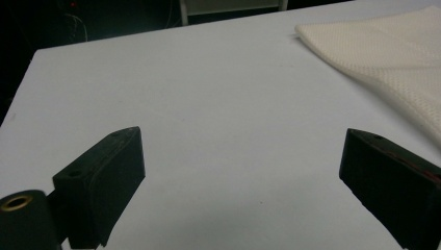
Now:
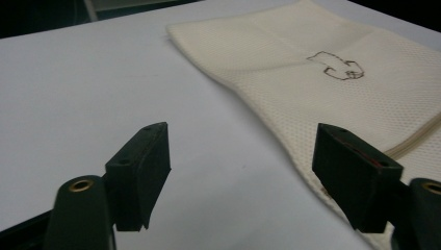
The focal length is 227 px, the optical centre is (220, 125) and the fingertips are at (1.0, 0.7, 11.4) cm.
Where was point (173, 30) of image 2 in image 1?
[302, 30]
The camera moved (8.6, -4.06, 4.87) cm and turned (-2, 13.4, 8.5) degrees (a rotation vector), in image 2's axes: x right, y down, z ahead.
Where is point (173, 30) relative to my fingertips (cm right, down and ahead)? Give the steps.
In image 1: (302, 30)
Lens distortion: small
Without the rotation = (302, 30) rotated by (2, -13.4, -8.5) degrees = (232, 18)
Parallax in x = 232 - 173 = 59 px
Pixels from centre = 232 - 220 = 12 px
Depth = (focal length * move right - pixels from centre * move ahead) / parallax = (227 * 8.6 - 12 * 4.87) / 59 = (1952.2 - 58.44) / 59 = 1893.76 / 59 = 32.1 cm
Right of the camera ~ -6.8 cm
Down from the camera ~ -13.4 cm
Offset = (right, down, depth) - fingertips = (-6.8, -13.4, 32.1) - (1.0, 0.7, 11.4) = (-7.8, -14.1, 20.7) cm
If I closed now, would that point be between the fingertips? no
